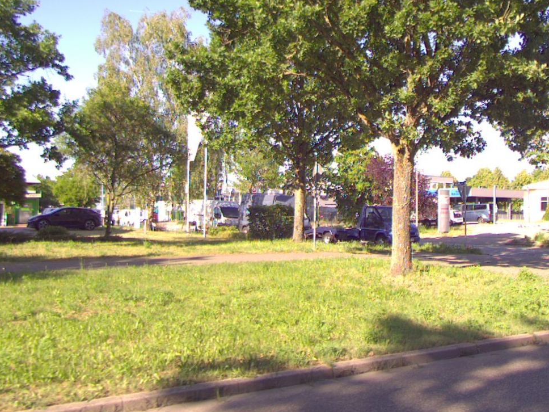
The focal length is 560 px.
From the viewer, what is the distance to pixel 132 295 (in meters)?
9.04

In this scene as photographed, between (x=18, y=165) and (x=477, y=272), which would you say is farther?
(x=18, y=165)

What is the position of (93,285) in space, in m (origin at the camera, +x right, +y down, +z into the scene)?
(-3.24, 1.36, 10.11)

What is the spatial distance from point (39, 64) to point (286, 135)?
8546 mm

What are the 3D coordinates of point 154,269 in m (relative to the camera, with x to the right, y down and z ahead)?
(-2.59, 1.32, 12.19)

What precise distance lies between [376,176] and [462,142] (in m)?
27.7

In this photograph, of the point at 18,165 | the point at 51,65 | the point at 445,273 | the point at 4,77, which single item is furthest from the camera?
the point at 18,165

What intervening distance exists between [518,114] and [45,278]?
10365 mm

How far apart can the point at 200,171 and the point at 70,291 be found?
24.1 m

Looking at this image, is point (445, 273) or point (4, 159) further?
point (4, 159)

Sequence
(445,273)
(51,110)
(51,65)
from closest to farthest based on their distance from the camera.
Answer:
(445,273), (51,65), (51,110)

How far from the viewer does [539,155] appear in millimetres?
29753

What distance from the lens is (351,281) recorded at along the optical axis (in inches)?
416

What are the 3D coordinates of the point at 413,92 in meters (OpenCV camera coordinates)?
(3.00, -2.34, 11.93)

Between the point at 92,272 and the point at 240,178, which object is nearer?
the point at 92,272

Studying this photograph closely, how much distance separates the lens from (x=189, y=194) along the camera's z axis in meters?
33.8

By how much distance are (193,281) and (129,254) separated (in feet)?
16.5

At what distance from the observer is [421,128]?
12.5 meters

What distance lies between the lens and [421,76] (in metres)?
11.3

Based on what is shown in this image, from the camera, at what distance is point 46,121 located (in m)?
16.3

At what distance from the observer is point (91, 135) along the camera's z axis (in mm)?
17721

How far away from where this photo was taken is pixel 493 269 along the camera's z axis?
41.3ft

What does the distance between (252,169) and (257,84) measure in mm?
39893
